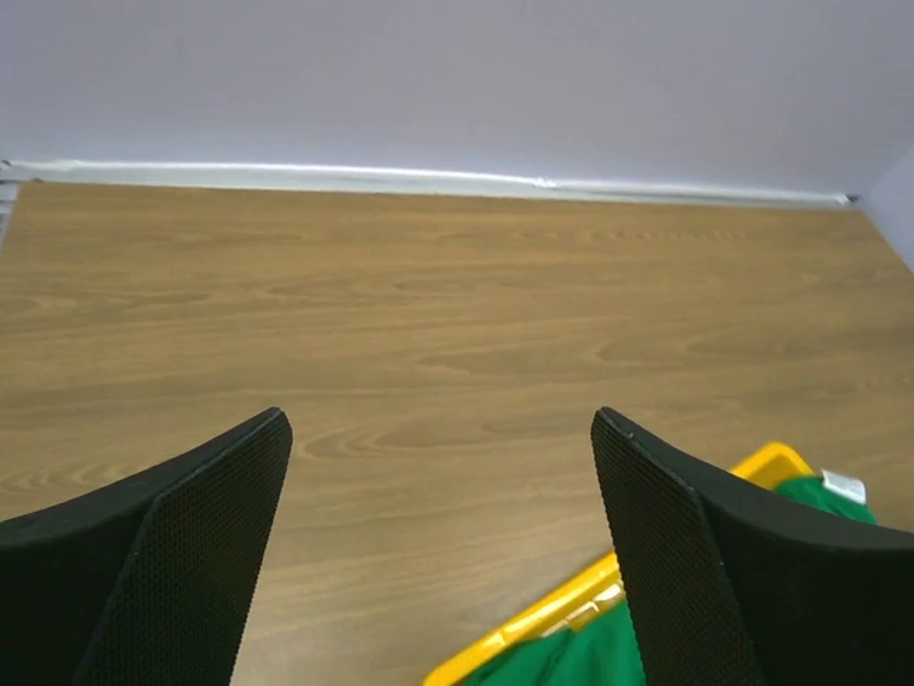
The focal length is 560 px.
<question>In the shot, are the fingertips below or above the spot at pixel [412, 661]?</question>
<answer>above</answer>
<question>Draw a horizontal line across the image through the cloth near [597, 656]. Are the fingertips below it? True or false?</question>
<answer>false</answer>
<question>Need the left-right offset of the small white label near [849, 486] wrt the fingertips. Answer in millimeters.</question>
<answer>315 millimeters to the right</answer>
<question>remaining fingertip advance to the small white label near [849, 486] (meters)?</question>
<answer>0.110 meters</answer>
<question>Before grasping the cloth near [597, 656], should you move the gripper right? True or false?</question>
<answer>true</answer>
